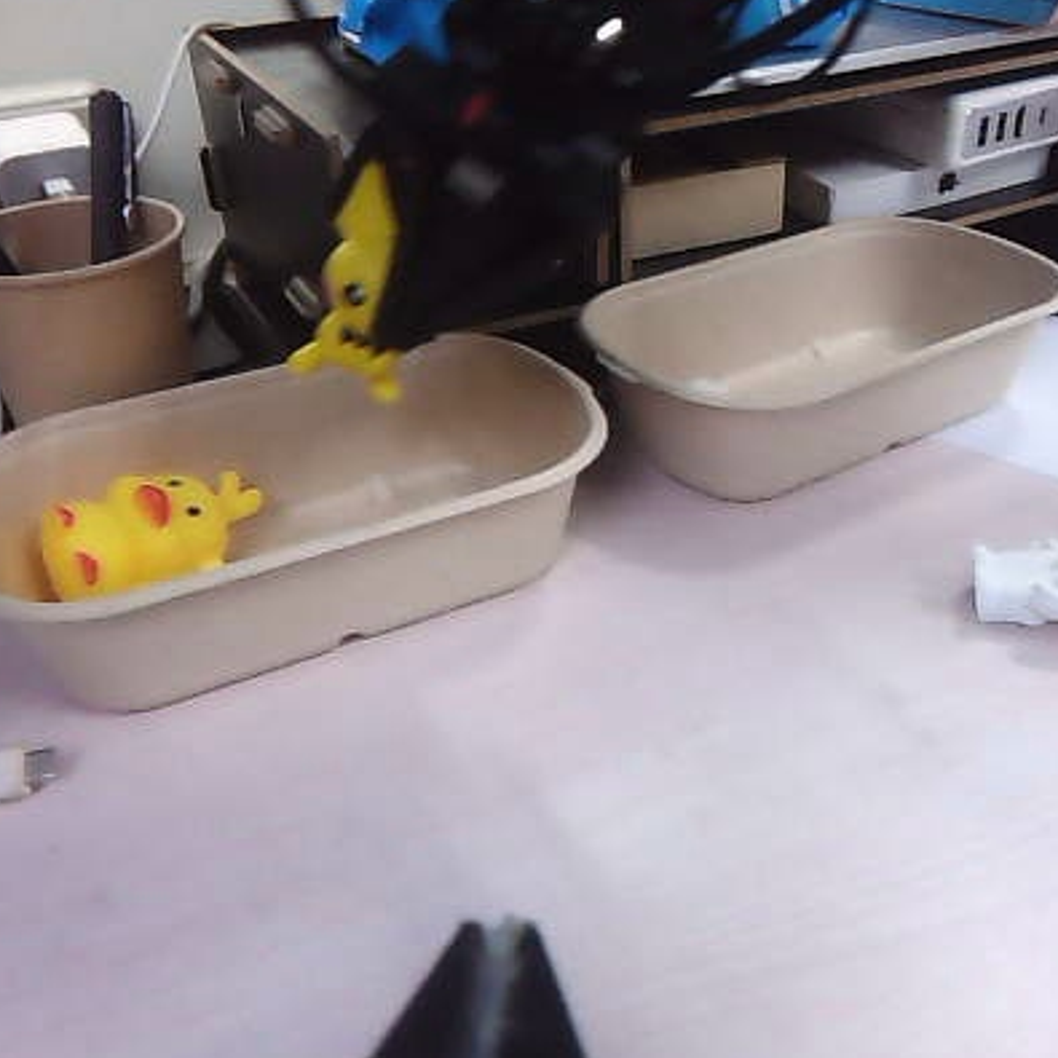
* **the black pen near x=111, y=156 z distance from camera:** 41 centimeters
